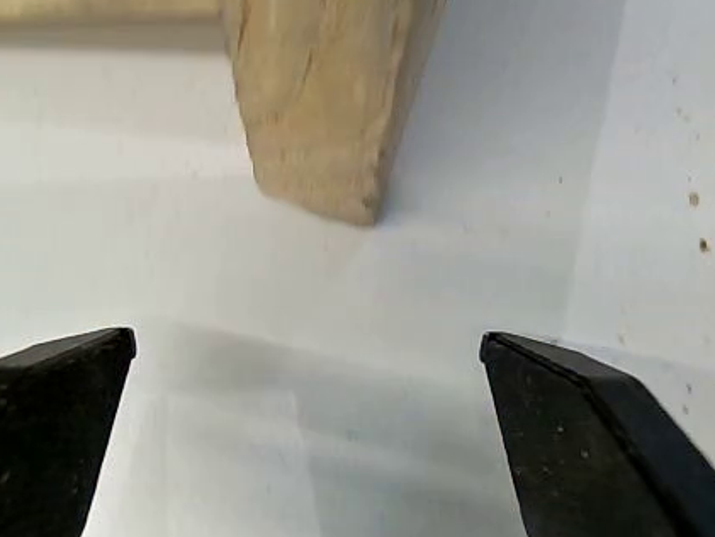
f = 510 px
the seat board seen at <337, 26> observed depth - 0.08 m
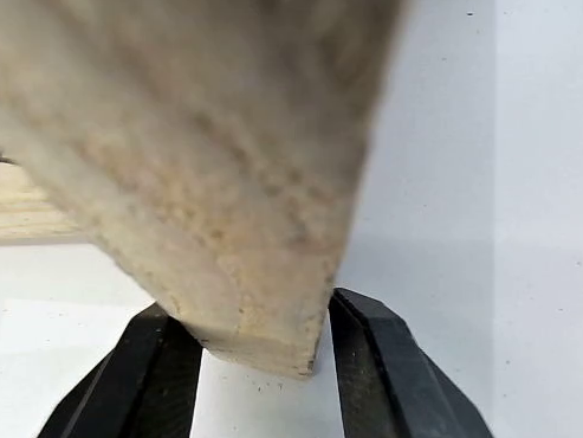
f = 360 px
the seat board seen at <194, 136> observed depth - 0.04 m
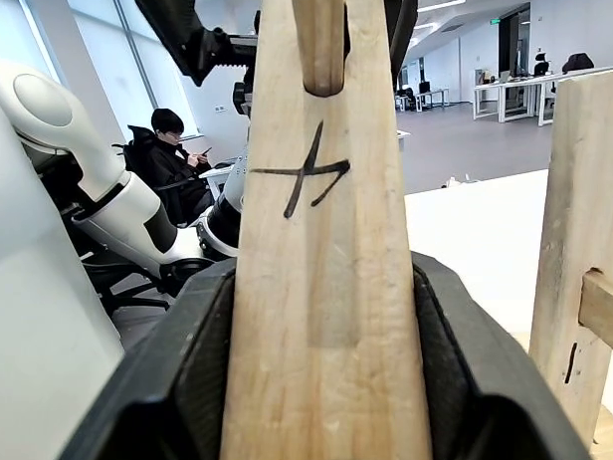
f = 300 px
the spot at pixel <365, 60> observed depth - 0.10 m
